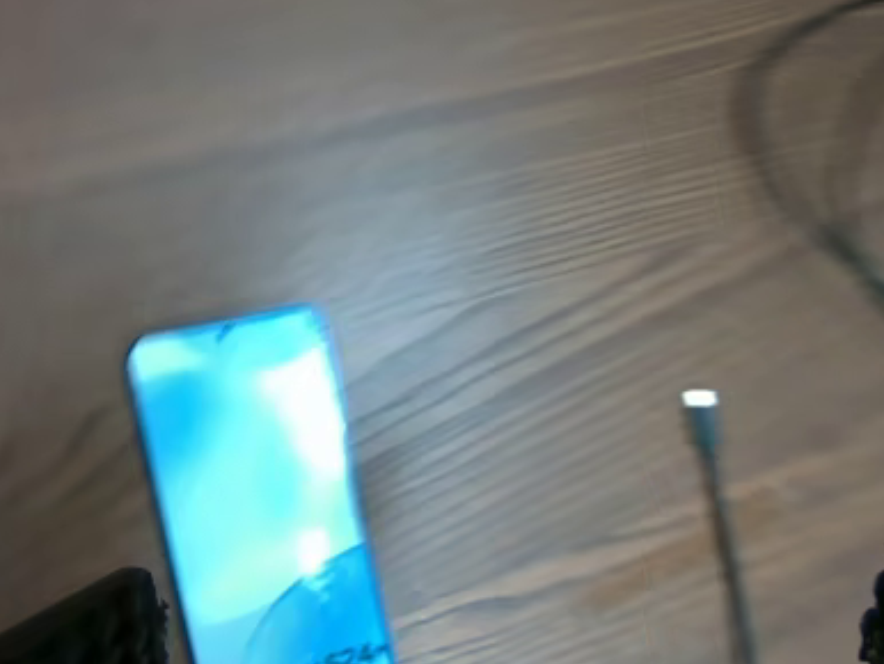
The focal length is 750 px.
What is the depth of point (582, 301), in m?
0.353
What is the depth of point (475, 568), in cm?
32.7
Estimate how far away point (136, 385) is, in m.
0.286
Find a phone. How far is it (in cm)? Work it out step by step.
Pixel: (232, 378)
Edges: (166, 538), (356, 496)
Size in the image = √((356 - 166)² + (538 - 496)²) = 195 px
Real size ≈ 7.3 cm
Depth = focal length · real size / size in the image = 750 · 7.3 / 195 = 28.1 cm
